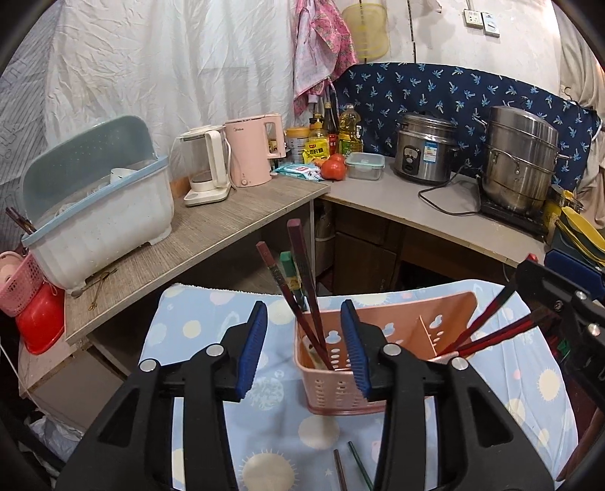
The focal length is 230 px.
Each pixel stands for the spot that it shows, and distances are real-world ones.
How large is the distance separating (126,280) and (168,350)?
0.610 ft

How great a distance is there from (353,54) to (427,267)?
1.088m

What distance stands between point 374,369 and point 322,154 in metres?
0.908

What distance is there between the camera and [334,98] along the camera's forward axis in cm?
104.5

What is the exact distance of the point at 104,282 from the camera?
360mm

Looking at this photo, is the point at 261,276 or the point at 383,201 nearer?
the point at 383,201

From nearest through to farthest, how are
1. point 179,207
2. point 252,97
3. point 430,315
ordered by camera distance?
point 430,315
point 179,207
point 252,97

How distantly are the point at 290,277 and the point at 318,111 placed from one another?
1.098 m

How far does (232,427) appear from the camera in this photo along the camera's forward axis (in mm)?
215

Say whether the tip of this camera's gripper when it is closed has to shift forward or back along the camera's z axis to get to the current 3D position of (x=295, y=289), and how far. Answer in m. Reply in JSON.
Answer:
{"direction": "forward", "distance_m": 0.038}

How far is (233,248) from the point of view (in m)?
1.007

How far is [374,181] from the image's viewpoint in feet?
2.652

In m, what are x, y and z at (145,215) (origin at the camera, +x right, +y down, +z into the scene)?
(-0.337, -0.064, 0.413)

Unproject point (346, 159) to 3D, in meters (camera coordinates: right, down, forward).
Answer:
(0.161, -0.321, 0.822)

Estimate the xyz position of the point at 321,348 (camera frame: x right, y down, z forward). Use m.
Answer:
(0.018, 0.099, 0.210)

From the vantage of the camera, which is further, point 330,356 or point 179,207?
point 179,207

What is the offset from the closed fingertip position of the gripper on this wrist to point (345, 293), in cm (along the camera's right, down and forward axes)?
(19.7, 19.0, 93.8)

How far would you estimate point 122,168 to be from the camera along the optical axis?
1.532ft

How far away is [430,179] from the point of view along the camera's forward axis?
75.1cm

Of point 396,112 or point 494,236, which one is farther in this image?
point 396,112

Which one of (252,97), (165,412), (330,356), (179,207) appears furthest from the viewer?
(252,97)

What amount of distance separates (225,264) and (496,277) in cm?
99.4

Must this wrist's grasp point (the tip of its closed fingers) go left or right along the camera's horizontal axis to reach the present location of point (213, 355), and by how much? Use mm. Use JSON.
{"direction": "left", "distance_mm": 32}

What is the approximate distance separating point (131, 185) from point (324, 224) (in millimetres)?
691

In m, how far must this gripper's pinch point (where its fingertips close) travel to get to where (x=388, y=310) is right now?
0.113

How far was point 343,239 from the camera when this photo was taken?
0.912m

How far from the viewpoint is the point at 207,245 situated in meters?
0.462
